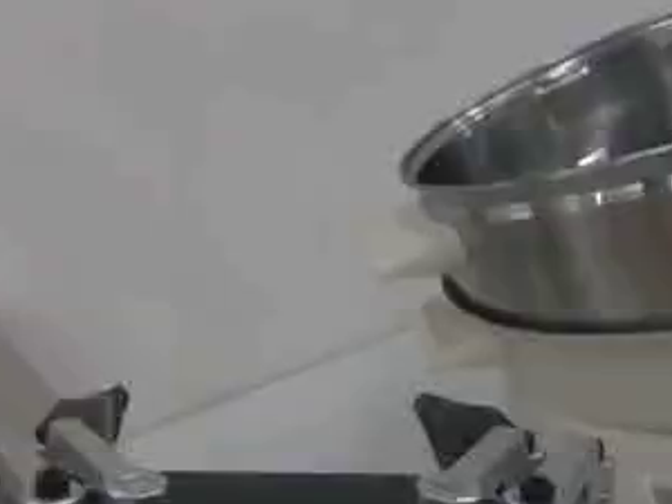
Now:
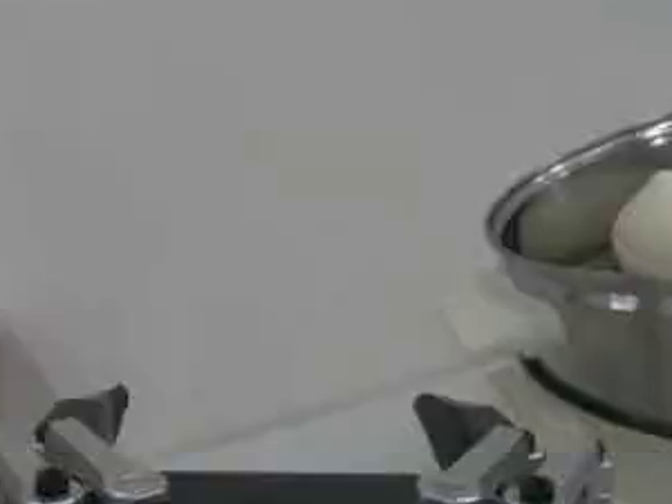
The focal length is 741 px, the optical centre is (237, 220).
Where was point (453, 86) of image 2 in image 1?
[391, 49]
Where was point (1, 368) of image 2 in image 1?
out of view
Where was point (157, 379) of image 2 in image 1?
[133, 356]
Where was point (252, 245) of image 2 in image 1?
[214, 218]
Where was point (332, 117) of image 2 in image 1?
[279, 89]
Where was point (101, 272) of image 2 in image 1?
[74, 256]
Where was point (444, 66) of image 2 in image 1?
[380, 30]
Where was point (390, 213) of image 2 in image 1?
[343, 177]
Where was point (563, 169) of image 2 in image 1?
[478, 112]
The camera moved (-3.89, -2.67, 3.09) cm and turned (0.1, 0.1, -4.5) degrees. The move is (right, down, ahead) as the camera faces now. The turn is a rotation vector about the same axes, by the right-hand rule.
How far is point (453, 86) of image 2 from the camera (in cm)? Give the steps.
In image 1: (391, 49)
Lens distortion: small
Without the rotation = (391, 49) rotated by (-0.1, -0.1, 4.5) degrees = (402, 63)
Disparity in x = 402 − 453 = -51 px
Pixels from centre = 402 − 237 = 165 px
Depth = (focal length × move right − pixels from centre × move ahead) / disparity = (741 × (-3.89) − 165 × 3.09) / (-51) = (-2882.49 − 509.85) / (-51) = -3392.34 / (-51) = 66.5 cm
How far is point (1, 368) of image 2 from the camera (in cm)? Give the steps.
In image 1: out of view, so can't triangulate
Depth by eye ≈ 79.6 cm
